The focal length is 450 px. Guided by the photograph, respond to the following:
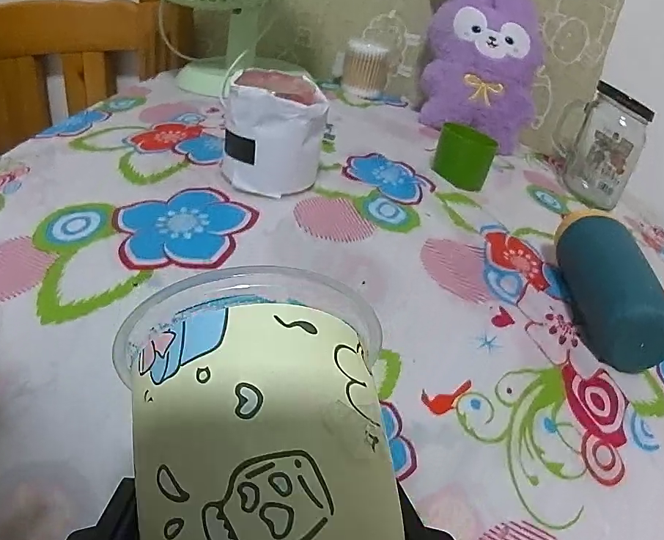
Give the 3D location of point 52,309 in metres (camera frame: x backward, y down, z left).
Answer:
(-0.188, 0.014, 0.134)

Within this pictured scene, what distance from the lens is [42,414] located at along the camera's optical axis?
0.14 metres

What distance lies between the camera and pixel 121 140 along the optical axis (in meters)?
0.36

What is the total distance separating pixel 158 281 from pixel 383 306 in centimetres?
11.5

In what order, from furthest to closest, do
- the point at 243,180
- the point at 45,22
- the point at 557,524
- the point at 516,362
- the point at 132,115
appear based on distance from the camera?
the point at 45,22, the point at 132,115, the point at 243,180, the point at 516,362, the point at 557,524

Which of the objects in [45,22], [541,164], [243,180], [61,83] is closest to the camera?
[243,180]

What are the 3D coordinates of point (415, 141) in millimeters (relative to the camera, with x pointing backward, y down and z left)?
(-459, -137, -89)

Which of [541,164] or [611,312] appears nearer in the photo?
[611,312]

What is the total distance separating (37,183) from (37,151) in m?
0.07

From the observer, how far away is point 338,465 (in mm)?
76

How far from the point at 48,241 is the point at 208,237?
0.321 ft

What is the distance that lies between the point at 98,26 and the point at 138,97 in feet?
0.86

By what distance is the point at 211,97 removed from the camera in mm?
475

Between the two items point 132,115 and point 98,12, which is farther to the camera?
point 98,12

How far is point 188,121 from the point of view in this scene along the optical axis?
0.40 m

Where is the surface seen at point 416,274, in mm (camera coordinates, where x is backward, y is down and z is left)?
(-262, 2, -49)

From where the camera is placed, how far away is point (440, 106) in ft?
1.63

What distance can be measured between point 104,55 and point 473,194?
0.59m

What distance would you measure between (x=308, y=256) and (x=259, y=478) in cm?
18.8

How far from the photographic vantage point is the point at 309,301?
0.10m

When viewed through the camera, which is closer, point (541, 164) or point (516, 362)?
point (516, 362)

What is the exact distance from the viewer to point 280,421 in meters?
0.08

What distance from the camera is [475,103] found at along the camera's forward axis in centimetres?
47.7
